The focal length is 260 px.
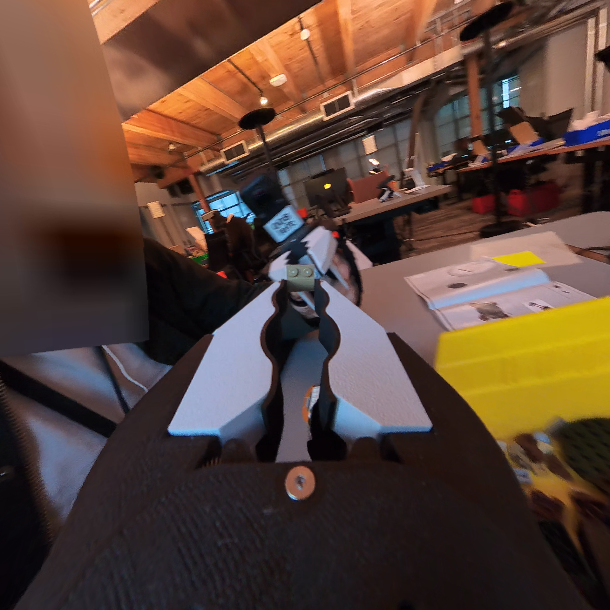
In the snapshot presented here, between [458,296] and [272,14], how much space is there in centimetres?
327.8

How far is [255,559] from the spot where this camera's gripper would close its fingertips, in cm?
12.5

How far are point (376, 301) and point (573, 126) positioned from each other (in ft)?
9.46

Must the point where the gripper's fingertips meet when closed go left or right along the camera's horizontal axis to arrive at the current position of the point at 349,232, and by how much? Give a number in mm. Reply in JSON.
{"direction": "right", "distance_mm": 309}

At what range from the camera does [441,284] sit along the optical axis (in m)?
0.51

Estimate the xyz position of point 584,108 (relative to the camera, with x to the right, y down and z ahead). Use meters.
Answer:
(5.437, -3.823, 4.980)

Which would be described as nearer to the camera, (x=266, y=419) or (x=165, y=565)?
(x=165, y=565)

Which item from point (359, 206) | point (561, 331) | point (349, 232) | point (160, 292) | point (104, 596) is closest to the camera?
point (104, 596)

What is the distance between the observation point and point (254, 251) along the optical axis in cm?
339.2

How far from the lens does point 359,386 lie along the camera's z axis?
7.5 centimetres

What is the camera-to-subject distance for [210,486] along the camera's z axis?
0.05 m

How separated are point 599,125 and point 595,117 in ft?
0.89

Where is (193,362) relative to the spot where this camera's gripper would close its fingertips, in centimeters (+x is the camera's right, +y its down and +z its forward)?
(-3.5, 3.2, -7.0)

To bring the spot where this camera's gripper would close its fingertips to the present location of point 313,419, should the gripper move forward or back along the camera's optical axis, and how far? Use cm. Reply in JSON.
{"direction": "forward", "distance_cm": 12.7}

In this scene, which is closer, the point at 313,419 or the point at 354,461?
the point at 354,461

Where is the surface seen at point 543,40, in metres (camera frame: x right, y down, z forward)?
(4.503, -4.994, 4.827)

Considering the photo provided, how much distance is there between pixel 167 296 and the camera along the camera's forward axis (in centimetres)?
41.4

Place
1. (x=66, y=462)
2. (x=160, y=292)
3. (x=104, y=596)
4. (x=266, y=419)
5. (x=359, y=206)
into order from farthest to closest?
(x=359, y=206) → (x=160, y=292) → (x=66, y=462) → (x=266, y=419) → (x=104, y=596)

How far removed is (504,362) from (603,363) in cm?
6.2

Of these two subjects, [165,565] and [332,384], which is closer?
[165,565]

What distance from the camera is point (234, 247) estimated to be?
3186mm

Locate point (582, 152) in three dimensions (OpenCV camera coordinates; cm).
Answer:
(223.0, -123.0, 205.9)

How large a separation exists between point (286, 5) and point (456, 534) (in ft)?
11.28

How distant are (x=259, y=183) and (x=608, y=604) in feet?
1.20

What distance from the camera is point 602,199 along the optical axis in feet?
7.31

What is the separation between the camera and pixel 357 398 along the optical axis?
0.07 m

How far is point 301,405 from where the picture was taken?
0.32m
